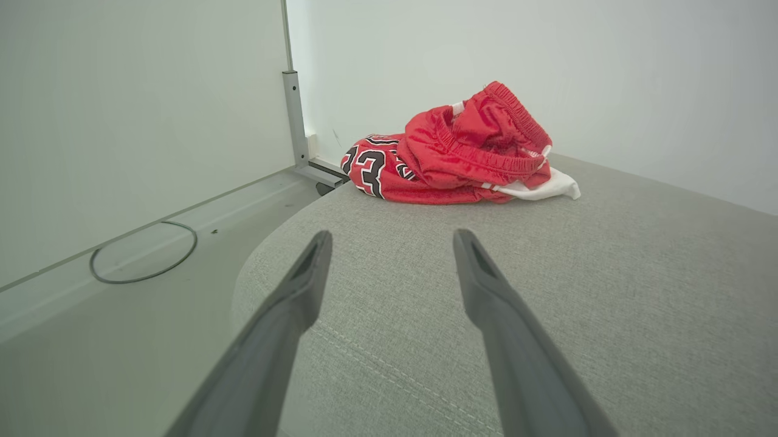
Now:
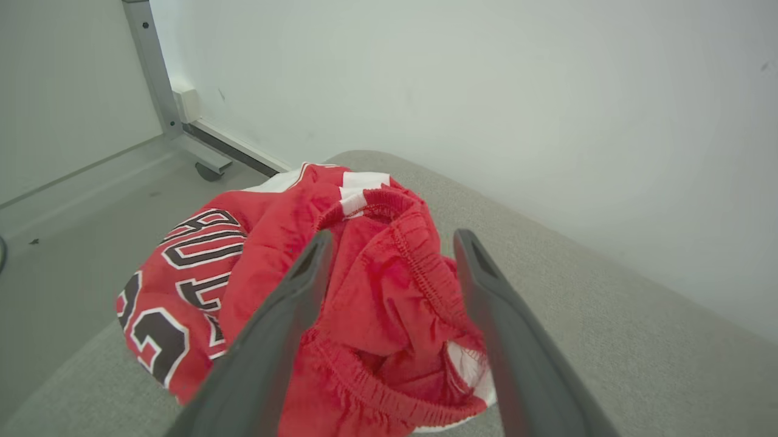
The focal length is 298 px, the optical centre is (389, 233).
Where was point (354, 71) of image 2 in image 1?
[437, 90]
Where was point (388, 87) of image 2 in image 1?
[462, 95]
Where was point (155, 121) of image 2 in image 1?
[292, 155]
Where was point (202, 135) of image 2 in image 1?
[321, 164]
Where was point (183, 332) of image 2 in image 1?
[386, 163]
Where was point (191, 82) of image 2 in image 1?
[314, 129]
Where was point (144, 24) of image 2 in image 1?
[293, 87]
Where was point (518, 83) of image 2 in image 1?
[561, 68]
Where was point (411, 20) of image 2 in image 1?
[475, 46]
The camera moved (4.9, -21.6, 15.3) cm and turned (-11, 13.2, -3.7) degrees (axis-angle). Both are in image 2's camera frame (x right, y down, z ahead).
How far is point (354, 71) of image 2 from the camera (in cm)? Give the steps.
In image 1: (437, 90)
Lens distortion: small
With the camera's turn undone = (437, 90) rotated by (11, -13.2, 3.7) degrees = (381, 16)
Parallax in y = 16 - 71 = -55 px
Pixels from centre = 16 - 233 = -217 px
Depth = (focal length · move down - pixels from centre · move ahead) / parallax = (298 · (-21.6) - (-217) · 15.3) / (-55) = (-6436.8 - (-3320.1)) / (-55) = -3116.7 / (-55) = 56.7 cm
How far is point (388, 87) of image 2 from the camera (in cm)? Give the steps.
In image 1: (462, 95)
Lens distortion: small
With the camera's turn undone = (462, 95) rotated by (11, -13.2, 3.7) degrees = (407, 28)
Parallax in y = 28 - 87 = -59 px
Pixels from centre = 28 - 233 = -205 px
Depth = (focal length · move down - pixels from centre · move ahead) / parallax = (298 · (-21.6) - (-205) · 15.3) / (-59) = (-6436.8 - (-3136.5)) / (-59) = -3300.3 / (-59) = 55.9 cm
